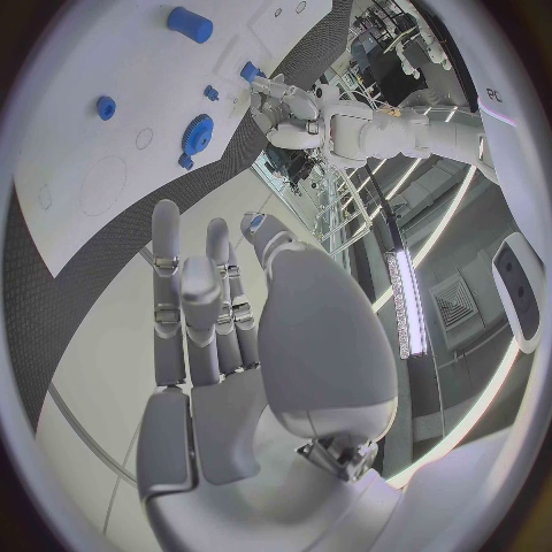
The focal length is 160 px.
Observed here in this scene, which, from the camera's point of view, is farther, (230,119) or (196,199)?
(196,199)

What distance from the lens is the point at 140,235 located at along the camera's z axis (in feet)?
0.806

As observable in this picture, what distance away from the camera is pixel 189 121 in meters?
0.163

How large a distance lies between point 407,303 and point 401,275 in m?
0.095

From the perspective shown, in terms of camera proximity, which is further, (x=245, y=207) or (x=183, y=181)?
(x=245, y=207)

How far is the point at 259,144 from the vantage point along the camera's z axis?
0.559 metres

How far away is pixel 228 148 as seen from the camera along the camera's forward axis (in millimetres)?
359

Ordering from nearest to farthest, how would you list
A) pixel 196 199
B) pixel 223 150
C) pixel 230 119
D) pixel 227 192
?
pixel 230 119, pixel 223 150, pixel 196 199, pixel 227 192

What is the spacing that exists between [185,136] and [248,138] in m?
0.314

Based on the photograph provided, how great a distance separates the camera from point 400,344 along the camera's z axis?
413 millimetres

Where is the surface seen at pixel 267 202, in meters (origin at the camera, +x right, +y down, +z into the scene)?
(-0.020, -0.413, 1.051)

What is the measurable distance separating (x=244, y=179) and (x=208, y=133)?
2.745 ft

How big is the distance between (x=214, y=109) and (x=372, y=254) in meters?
2.616

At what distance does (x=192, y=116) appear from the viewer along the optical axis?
0.529 feet

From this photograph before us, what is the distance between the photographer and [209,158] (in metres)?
0.307

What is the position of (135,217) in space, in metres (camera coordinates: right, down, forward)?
(-0.229, -0.079, 0.197)

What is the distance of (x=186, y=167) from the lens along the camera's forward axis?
217 millimetres

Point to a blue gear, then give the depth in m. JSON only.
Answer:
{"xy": [199, 131], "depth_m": 0.185}
